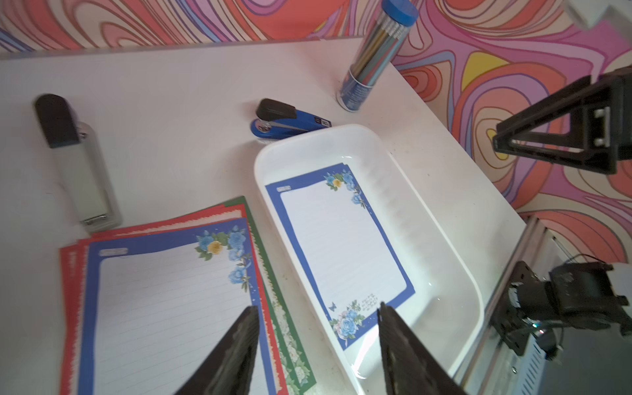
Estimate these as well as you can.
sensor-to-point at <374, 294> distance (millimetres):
347
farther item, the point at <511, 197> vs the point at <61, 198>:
point at <511, 197>
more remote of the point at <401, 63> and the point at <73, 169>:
point at <401, 63>
